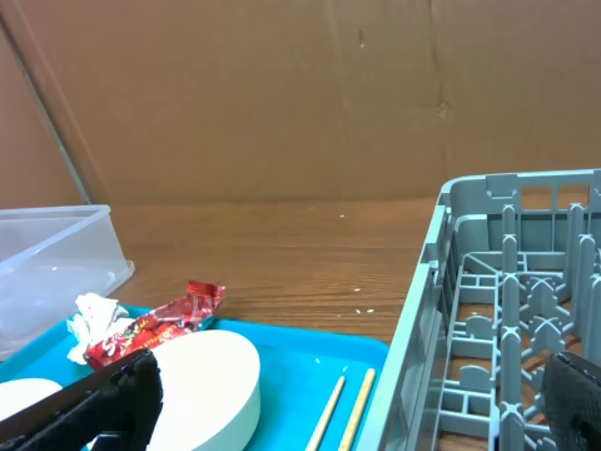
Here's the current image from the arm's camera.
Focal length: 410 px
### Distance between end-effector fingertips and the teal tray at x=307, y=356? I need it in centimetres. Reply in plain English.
Distance is 28.4 centimetres.

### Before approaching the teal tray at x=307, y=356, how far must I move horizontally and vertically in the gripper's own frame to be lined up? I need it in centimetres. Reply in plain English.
Aligning the claw with the teal tray at x=307, y=356 in the gripper frame takes 4.1 centimetres to the left and 18.8 centimetres down.

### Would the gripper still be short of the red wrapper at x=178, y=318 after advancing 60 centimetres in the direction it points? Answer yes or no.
No.

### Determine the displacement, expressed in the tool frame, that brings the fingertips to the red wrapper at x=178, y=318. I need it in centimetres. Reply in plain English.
It's 17.6 centimetres to the left, 18.5 centimetres down and 25.7 centimetres forward.

